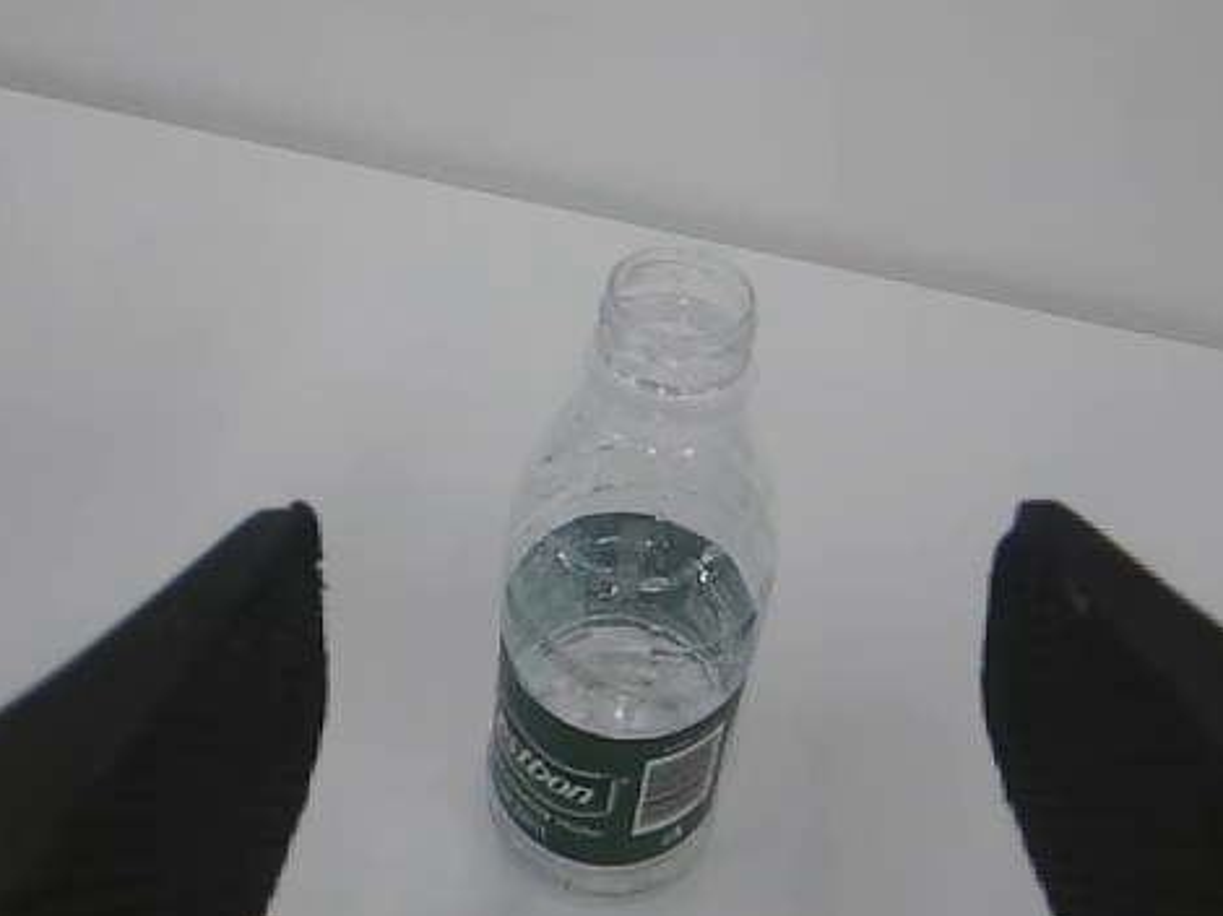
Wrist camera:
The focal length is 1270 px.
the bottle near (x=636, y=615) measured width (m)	0.059
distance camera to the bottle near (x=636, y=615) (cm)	26.0
